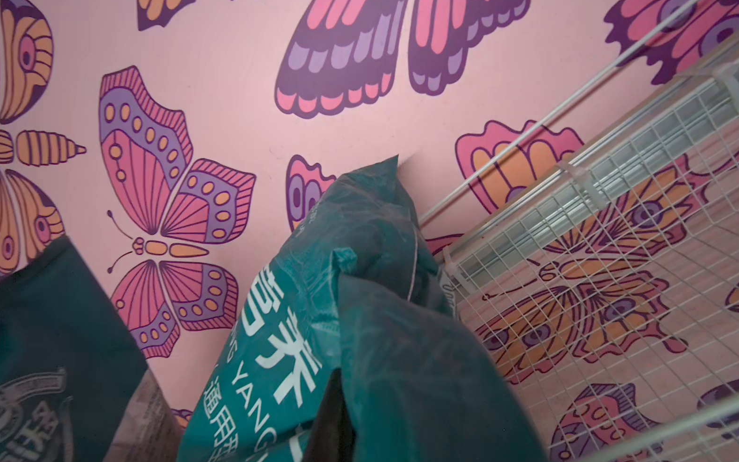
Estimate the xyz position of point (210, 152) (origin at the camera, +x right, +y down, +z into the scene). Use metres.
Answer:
(-0.148, -0.069, 0.286)

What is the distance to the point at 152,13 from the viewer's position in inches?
9.96

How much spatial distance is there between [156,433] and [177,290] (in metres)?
0.17

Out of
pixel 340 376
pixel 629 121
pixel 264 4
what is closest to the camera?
pixel 340 376

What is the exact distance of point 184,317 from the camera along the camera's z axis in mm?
352

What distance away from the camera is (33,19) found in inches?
10.48

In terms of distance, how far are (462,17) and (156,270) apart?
36.7 cm

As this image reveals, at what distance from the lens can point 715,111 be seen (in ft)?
0.62

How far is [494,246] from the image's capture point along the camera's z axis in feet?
0.79

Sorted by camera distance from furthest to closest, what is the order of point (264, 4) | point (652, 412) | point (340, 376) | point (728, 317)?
point (652, 412) → point (728, 317) → point (264, 4) → point (340, 376)

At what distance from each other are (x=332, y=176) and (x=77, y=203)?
0.912 ft

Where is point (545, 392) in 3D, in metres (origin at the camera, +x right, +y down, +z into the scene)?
(0.171, 0.146, 0.326)

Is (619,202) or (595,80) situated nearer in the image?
(595,80)

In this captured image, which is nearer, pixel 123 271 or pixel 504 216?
pixel 504 216

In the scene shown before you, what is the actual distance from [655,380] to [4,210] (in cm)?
68.5

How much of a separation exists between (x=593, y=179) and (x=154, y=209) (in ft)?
1.24

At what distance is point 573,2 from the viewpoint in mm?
215

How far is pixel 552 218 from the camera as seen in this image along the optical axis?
22.7 cm

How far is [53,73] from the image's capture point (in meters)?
0.28

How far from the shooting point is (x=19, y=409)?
146 mm

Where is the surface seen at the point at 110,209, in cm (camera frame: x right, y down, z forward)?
(-26.9, -2.1, 32.0)

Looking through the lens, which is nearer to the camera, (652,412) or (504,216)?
(504,216)

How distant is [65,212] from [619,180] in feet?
1.65
